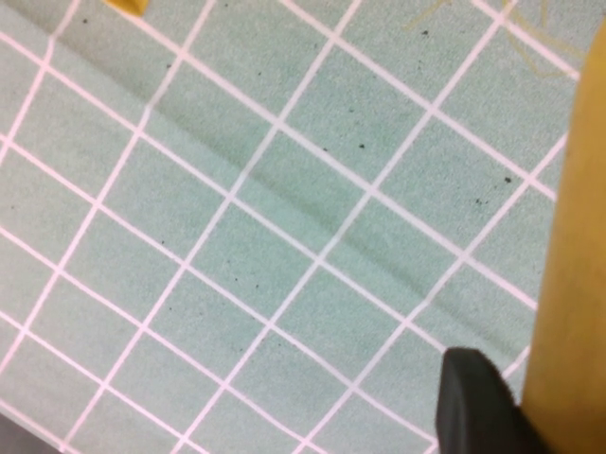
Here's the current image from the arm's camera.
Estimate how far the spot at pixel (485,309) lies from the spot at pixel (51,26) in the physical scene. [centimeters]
Somewhere around 21.8 centimeters.
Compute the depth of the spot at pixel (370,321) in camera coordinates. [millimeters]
257 millimeters or so.
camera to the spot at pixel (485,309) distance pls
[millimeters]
Around 247 millimeters.
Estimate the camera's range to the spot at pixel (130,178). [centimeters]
The camera is 25.5 centimeters from the spot at pixel (130,178).
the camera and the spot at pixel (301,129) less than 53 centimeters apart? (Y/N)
Y
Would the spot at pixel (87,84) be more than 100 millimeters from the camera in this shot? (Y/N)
Y
